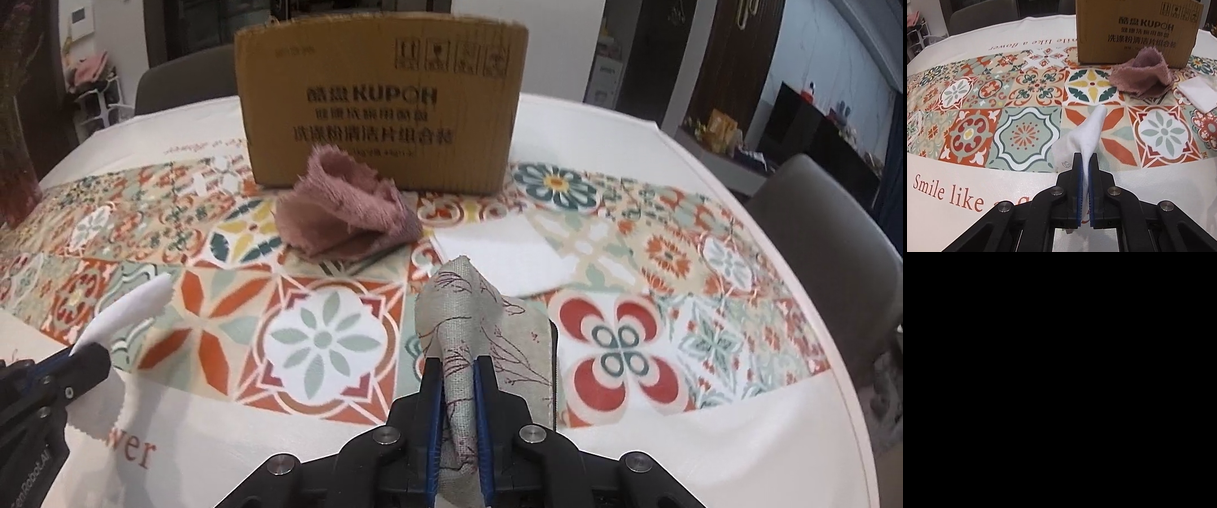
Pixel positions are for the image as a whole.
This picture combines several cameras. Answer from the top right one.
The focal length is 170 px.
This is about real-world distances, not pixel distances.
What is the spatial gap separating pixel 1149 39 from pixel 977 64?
37.5cm

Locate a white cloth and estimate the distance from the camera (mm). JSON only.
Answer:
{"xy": [1087, 137], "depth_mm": 123}

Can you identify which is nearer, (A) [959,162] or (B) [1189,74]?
(A) [959,162]

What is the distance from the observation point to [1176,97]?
0.740ft

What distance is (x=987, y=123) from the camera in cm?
23.0

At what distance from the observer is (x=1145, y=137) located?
19.0 centimetres

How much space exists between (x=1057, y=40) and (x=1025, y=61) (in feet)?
0.372

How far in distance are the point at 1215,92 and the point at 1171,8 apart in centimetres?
17.8

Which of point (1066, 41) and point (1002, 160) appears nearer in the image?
point (1002, 160)

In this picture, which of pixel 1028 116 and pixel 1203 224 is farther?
pixel 1028 116

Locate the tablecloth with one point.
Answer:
(907,170)

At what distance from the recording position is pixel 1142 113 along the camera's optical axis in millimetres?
213

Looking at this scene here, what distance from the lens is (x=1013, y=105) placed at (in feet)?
0.811

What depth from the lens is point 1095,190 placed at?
80 mm

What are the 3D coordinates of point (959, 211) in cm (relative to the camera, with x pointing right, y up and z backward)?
(-12.3, -9.9, -15.3)

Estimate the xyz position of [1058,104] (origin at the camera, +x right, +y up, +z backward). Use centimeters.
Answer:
(-0.5, 3.1, -23.9)

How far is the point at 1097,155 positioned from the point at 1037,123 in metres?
0.089

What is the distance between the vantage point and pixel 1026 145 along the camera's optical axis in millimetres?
203

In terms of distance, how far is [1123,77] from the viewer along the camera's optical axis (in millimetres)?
225
